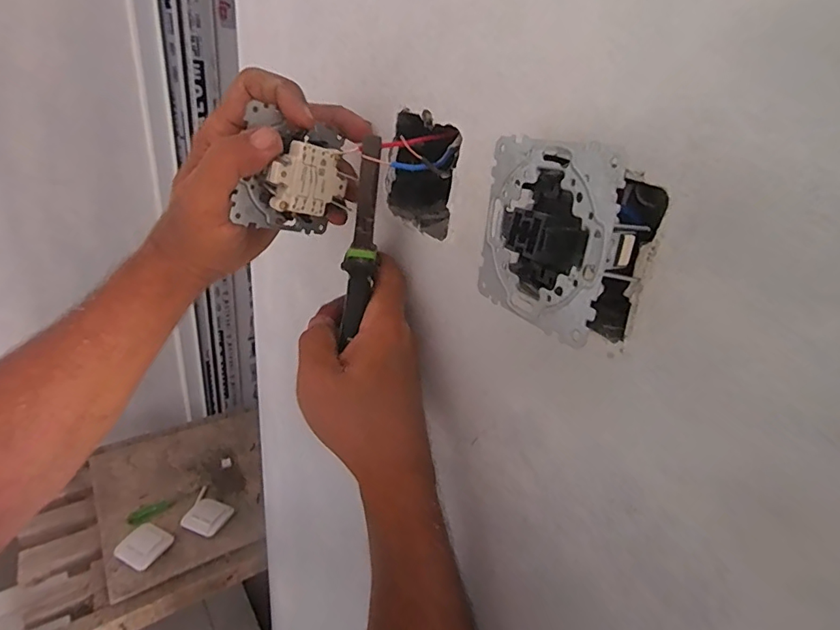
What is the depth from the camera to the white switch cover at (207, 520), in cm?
103.8
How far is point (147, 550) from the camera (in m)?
0.95
